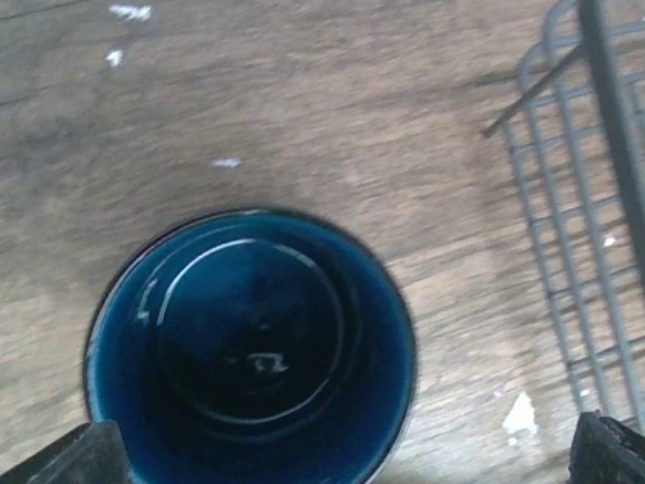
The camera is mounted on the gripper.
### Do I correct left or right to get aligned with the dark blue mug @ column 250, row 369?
left

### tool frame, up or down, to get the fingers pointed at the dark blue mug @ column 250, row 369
down

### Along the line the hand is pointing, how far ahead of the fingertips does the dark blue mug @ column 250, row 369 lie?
12.3 centimeters

